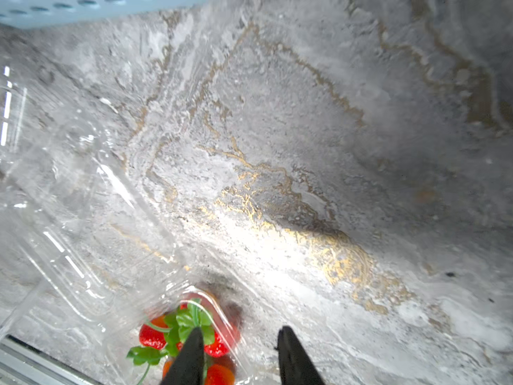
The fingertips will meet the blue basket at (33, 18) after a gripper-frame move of 11.9 cm left, 11.7 cm up and 9.9 cm forward.
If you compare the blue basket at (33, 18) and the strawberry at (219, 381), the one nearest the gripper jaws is the strawberry.
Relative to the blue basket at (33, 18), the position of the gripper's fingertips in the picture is lower.
